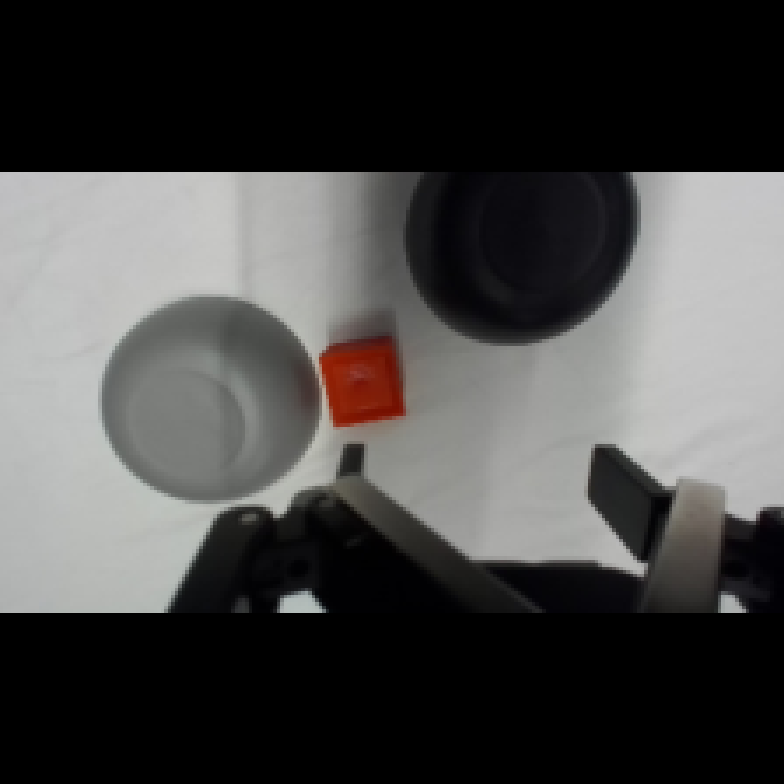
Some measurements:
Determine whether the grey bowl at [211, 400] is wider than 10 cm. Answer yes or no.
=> yes
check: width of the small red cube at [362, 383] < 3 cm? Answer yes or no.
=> no
